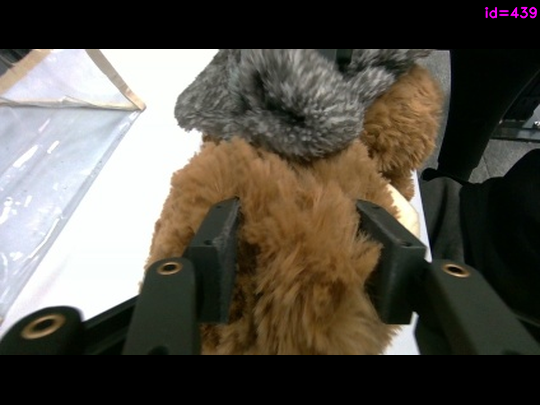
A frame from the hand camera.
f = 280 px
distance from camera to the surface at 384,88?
0.131 metres
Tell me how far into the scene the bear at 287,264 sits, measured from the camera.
0.077 metres
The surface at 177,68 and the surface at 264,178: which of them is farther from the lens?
the surface at 177,68
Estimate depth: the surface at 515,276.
0.238 metres
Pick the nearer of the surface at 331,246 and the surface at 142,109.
the surface at 331,246
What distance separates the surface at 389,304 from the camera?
0.072 metres
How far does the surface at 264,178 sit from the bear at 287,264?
0.043 metres
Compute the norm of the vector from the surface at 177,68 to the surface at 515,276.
0.433 metres
